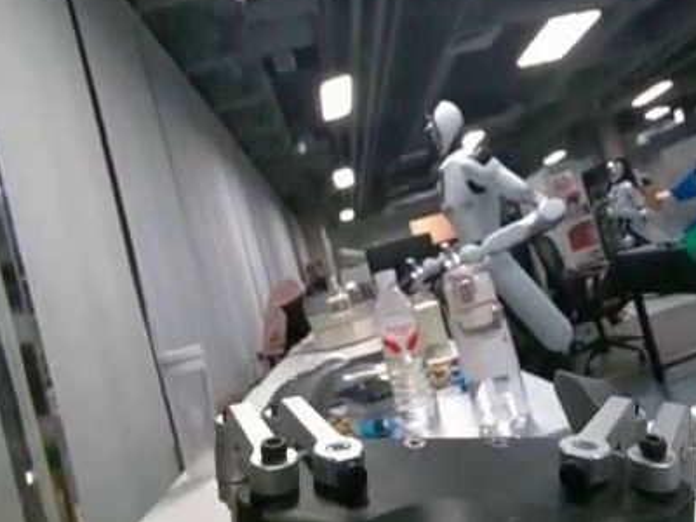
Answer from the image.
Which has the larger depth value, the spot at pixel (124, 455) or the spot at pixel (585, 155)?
The spot at pixel (585, 155).
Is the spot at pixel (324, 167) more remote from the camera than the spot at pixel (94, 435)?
Yes.
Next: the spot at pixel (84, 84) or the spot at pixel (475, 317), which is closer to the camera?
The spot at pixel (475, 317).
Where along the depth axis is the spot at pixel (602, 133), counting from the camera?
5.66m.
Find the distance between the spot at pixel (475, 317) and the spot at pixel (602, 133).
5.78m.
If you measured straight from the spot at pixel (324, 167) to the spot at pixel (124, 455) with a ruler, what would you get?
4.39m.
